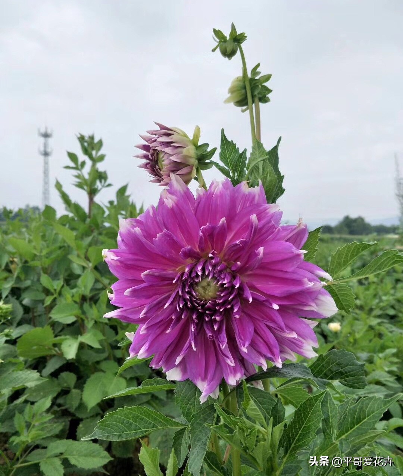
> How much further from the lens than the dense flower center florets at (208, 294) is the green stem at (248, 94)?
0.102 m
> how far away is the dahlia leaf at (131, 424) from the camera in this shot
0.458 m
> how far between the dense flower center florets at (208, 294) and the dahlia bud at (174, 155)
0.132 m
